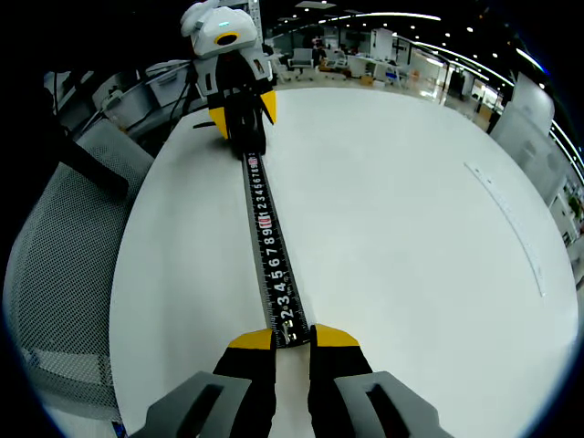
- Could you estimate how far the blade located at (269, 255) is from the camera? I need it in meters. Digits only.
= 0.150
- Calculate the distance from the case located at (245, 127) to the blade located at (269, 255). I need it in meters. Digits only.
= 0.173
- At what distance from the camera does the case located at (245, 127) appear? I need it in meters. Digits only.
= 0.216
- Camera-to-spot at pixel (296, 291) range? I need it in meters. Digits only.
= 0.132
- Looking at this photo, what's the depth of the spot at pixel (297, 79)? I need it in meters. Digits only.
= 3.151
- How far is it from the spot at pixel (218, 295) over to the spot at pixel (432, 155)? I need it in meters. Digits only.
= 0.367
